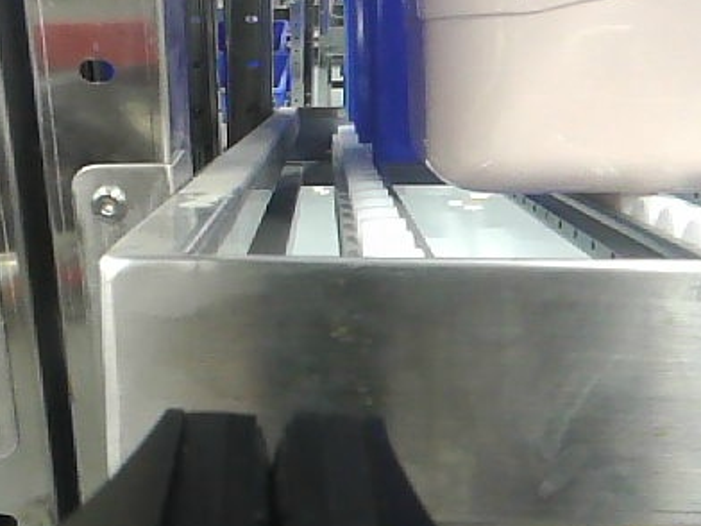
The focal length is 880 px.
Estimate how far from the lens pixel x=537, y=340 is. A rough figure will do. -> It's 0.21 meters away.
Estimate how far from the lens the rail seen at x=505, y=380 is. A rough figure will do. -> It's 0.21 meters away.
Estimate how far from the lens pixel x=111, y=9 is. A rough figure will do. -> It's 0.30 meters away.
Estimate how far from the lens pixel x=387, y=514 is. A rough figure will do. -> It's 0.09 meters away.
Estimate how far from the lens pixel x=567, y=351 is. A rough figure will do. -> It's 0.21 meters away.
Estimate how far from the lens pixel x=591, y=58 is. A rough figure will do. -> It's 0.43 meters away.
